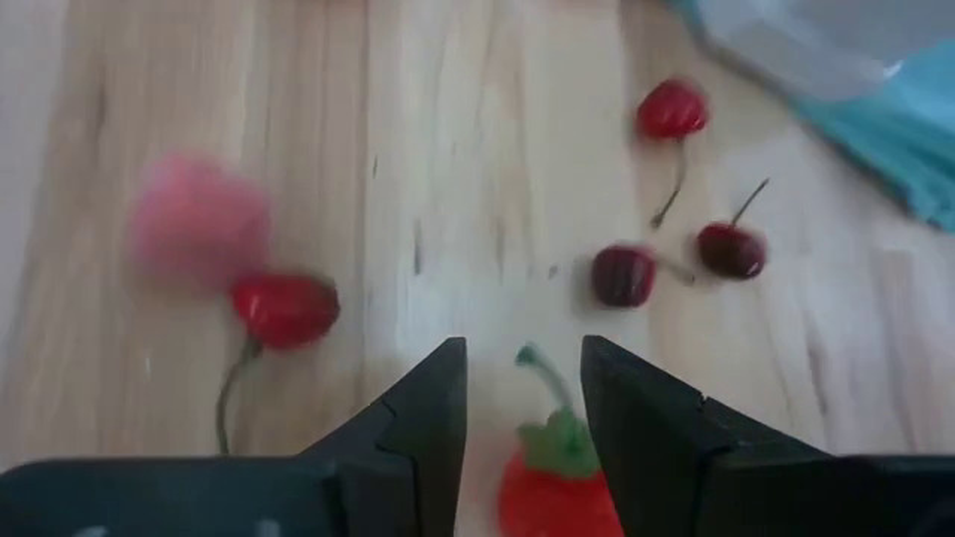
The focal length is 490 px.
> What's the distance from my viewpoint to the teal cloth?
21.7 centimeters.
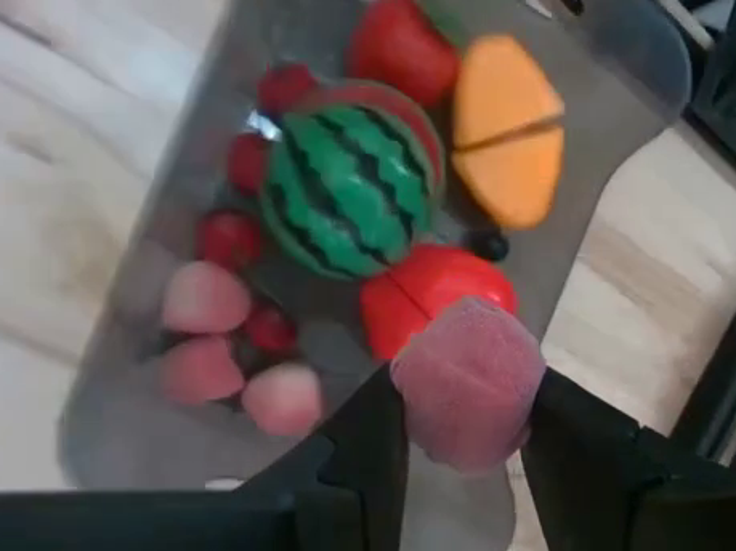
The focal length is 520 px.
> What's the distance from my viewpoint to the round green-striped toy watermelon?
16.4 centimeters.
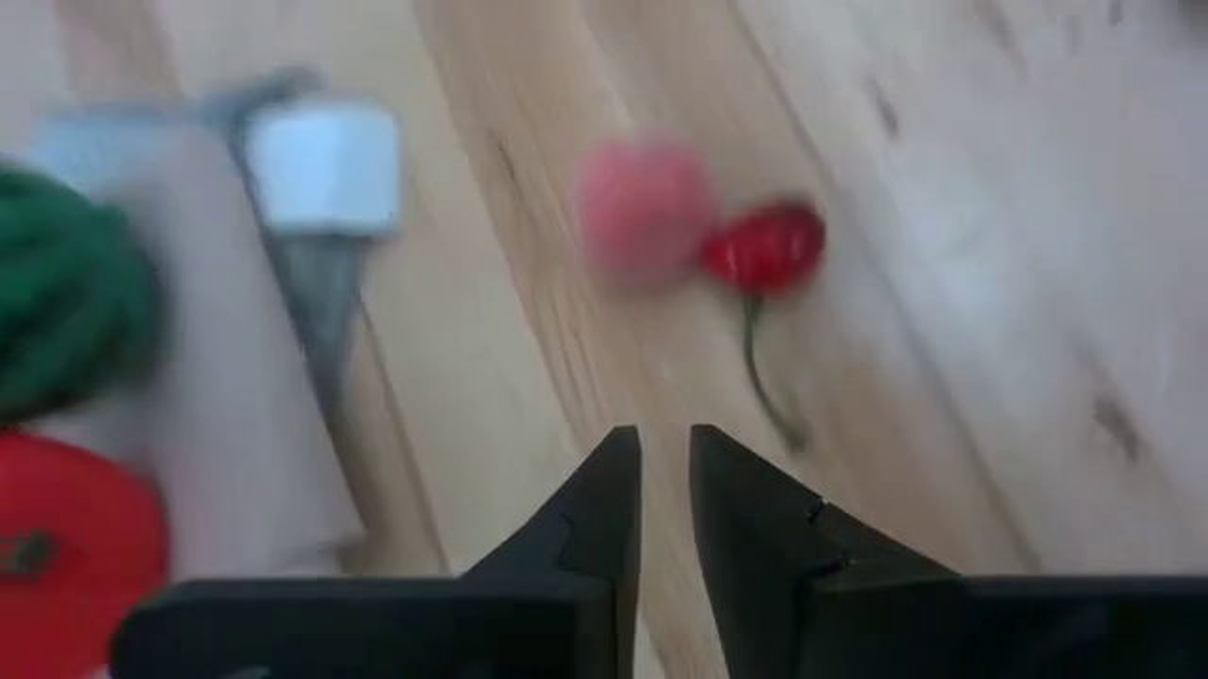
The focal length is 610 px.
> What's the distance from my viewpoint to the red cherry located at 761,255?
12.1 centimeters.
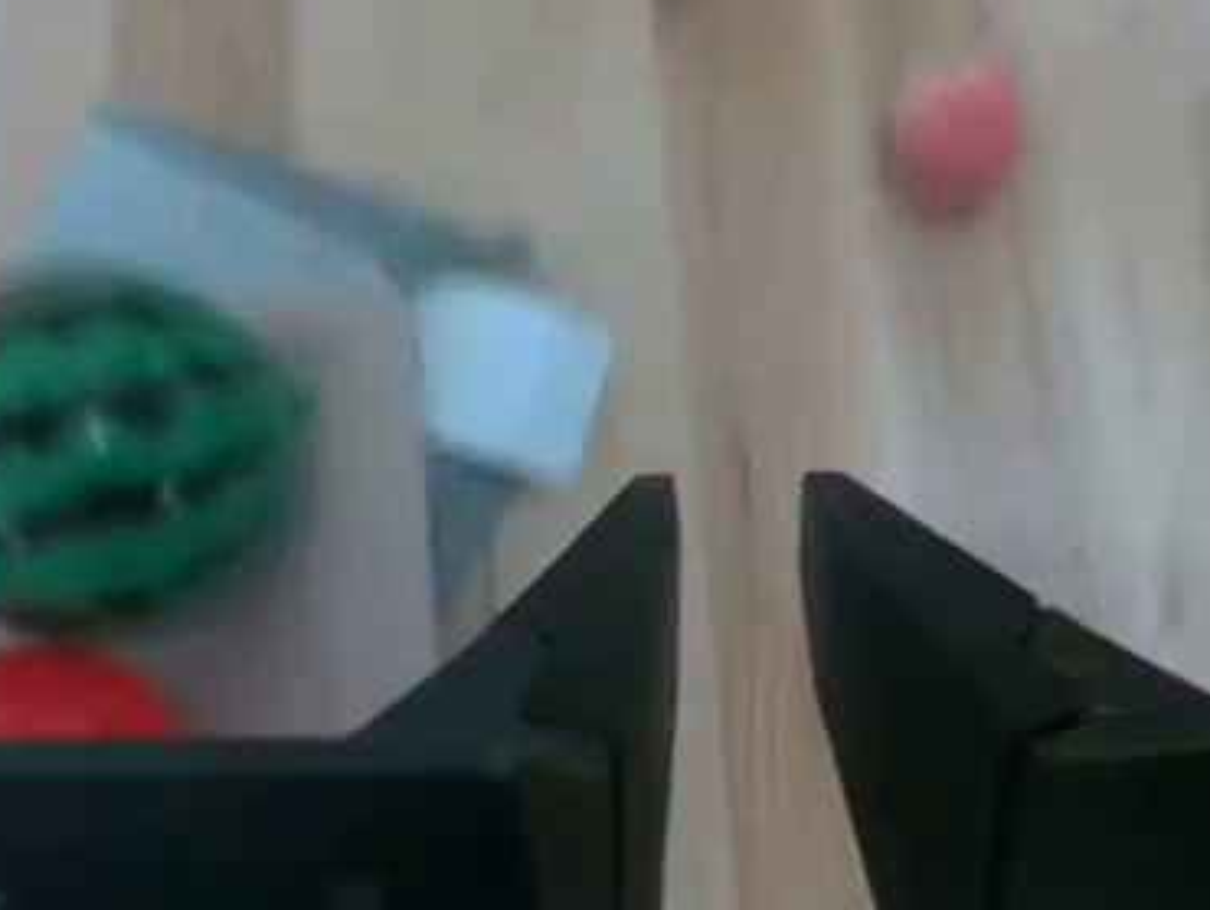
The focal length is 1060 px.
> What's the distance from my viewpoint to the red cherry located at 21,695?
15.3 centimeters.
